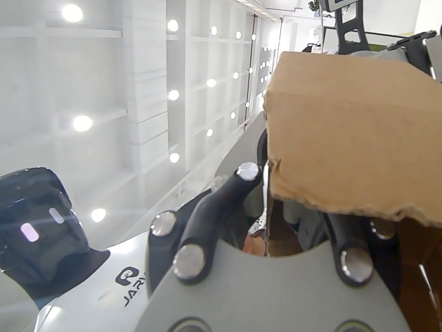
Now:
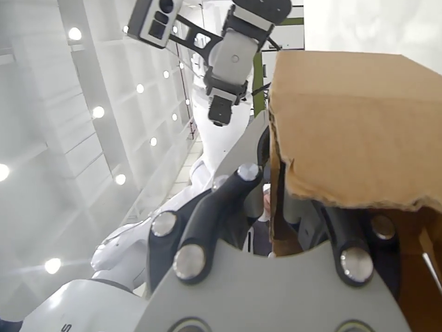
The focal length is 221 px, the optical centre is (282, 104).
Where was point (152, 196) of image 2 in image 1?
[195, 181]
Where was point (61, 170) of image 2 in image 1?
[132, 135]
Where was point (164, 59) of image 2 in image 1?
[238, 62]
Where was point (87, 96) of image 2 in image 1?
[169, 80]
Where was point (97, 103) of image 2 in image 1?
[174, 87]
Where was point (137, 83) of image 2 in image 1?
[210, 78]
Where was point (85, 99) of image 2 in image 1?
[167, 81]
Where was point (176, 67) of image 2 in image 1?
[246, 70]
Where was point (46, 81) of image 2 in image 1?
[141, 59]
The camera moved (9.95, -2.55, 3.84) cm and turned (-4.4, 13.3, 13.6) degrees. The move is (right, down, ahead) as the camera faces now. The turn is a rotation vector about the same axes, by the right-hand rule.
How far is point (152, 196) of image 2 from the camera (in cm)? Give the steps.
In image 1: (195, 181)
Lens distortion: small
With the camera's turn undone = (195, 181) rotated by (4.4, -13.3, -13.6) degrees = (154, 196)
Shift in x = 154 - 152 = 2 px, too small to triangulate
Depth: about 524.5 cm
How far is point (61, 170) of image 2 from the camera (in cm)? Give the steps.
In image 1: (132, 135)
Lens distortion: too large to triangulate
Depth: about 346.4 cm
